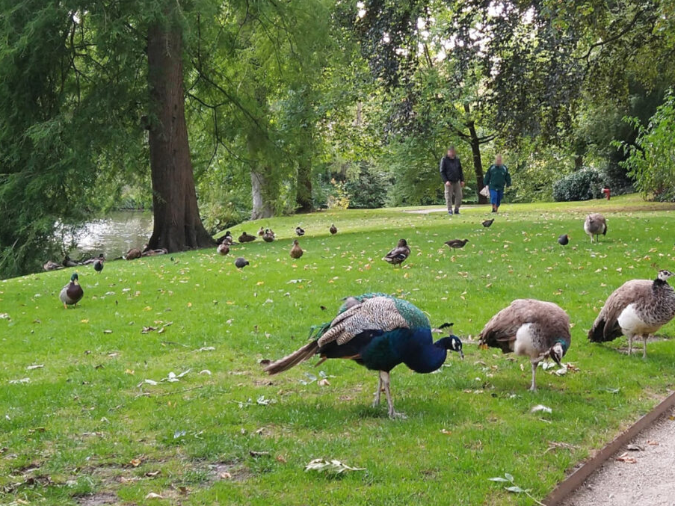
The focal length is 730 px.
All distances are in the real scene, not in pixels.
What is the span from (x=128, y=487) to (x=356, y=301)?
2.56 m

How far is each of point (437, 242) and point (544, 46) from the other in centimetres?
681

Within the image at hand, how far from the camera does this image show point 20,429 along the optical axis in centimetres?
601

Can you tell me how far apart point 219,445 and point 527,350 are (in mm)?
2932

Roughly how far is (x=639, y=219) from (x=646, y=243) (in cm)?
598

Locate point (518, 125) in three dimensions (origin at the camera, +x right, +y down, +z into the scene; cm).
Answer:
(537, -377, 2170)

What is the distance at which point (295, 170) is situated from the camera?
24757mm

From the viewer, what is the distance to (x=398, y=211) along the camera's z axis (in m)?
38.1

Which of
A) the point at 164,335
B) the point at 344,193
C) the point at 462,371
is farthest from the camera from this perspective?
the point at 344,193

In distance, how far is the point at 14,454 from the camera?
216 inches

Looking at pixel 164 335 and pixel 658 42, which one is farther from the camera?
pixel 658 42

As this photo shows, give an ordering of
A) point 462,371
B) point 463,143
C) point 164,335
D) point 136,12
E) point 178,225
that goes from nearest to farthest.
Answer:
point 462,371
point 164,335
point 136,12
point 178,225
point 463,143

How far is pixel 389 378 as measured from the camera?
6.28m

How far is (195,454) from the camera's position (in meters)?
5.38

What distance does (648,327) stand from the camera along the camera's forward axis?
7511mm

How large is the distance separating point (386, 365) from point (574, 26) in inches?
602

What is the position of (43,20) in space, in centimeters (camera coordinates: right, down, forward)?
(-686, -543, 1709)

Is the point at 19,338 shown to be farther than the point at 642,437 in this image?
Yes

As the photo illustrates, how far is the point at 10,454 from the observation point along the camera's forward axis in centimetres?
546

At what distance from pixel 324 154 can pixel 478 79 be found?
1152 centimetres

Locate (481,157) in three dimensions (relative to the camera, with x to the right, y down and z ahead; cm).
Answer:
(1041, -691, 5279)

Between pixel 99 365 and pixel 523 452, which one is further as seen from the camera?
pixel 99 365

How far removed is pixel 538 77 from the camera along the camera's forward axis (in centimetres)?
2087
